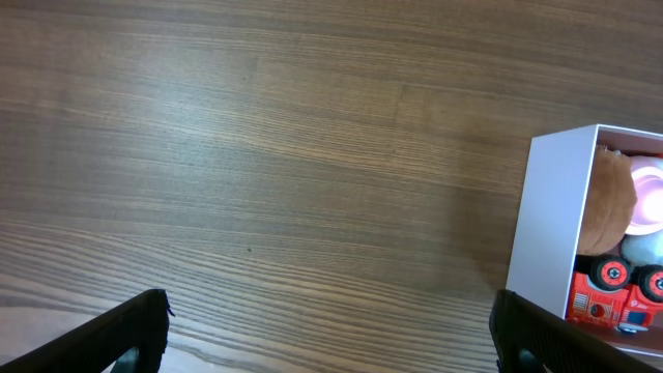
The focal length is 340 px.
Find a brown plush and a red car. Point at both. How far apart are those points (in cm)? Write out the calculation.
Brown plush: pixel (611, 195), depth ≈ 29.2 cm
Red car: pixel (615, 298), depth ≈ 32.0 cm
Offset in the image plane ≈ 10.4 cm
Depth offset = 32.0 − 29.2 = 2.8 cm
Total distance = √(offset in the image plane² + depth offset²) = √(10.4² + 2.8²) = 10.8 cm
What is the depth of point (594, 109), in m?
0.380
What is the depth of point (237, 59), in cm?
37.4
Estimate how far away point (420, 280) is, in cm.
37.7
